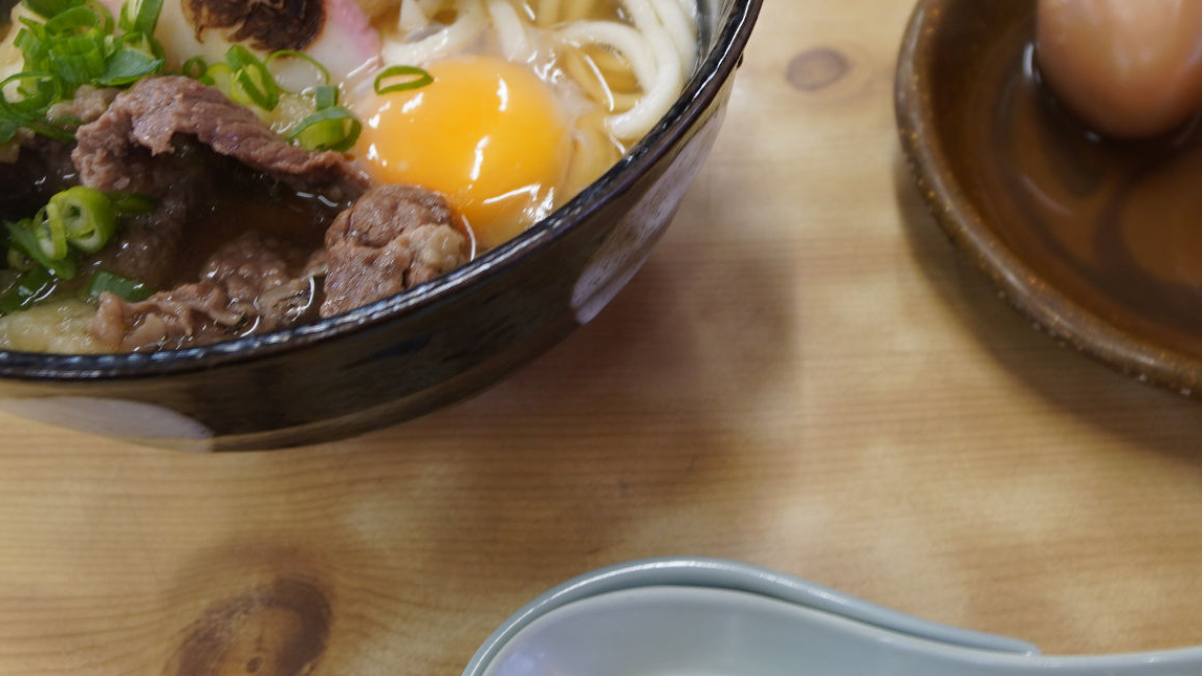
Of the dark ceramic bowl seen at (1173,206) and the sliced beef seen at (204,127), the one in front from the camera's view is the sliced beef.
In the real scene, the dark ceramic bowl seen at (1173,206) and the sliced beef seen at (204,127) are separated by 7.3in, point to point.
